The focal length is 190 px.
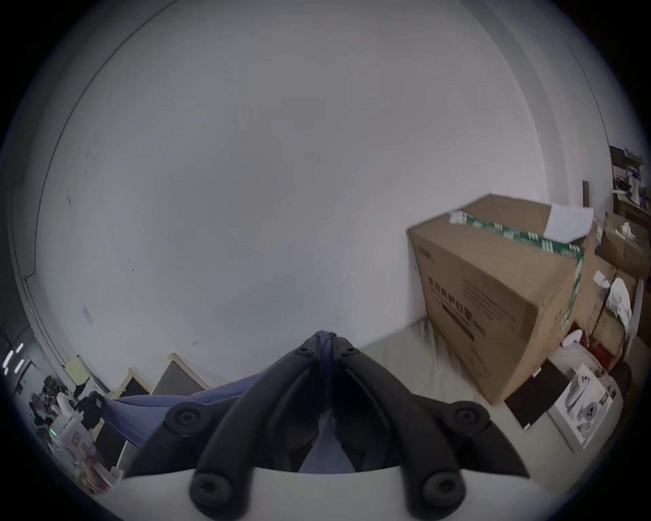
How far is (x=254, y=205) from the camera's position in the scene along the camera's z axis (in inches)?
27.18

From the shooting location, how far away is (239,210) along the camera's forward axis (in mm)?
691

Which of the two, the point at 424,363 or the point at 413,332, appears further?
the point at 413,332

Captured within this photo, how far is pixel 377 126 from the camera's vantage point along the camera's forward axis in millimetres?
612

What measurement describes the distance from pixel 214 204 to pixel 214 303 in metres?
0.46

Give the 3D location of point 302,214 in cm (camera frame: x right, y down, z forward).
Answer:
(-8.6, -17.6, 72.1)

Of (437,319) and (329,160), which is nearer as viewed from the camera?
(329,160)

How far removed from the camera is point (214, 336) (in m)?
0.89

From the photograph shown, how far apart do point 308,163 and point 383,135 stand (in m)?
0.32

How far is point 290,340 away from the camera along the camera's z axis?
3.022 ft

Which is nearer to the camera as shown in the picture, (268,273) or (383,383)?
(383,383)

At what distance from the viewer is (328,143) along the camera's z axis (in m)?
0.63

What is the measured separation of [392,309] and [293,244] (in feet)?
1.89

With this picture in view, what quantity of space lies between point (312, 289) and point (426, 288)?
1.725ft

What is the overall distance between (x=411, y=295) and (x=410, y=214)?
40.4 cm

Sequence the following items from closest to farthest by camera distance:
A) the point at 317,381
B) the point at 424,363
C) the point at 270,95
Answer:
the point at 317,381 < the point at 270,95 < the point at 424,363

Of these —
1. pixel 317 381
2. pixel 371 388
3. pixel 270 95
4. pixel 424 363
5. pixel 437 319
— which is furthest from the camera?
pixel 437 319

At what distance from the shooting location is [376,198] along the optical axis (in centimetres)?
72.0

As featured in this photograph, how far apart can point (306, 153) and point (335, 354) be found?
2.331 feet

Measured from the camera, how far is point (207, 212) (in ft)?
2.23

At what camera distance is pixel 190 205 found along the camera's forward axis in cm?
65.7

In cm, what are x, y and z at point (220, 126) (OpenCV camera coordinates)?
(-40.9, -52.4, 56.0)

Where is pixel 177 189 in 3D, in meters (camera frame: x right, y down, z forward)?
(-0.631, -0.303, 0.625)
